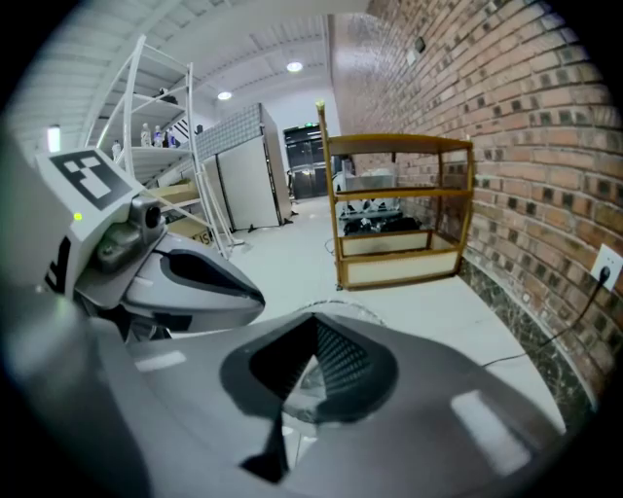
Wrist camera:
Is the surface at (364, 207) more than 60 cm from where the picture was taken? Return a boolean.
True
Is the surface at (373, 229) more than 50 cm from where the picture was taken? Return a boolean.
True
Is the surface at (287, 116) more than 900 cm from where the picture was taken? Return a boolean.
False
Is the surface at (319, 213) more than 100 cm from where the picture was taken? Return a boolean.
True
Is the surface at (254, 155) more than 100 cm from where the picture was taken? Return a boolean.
True
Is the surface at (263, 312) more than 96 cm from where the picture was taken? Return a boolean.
False
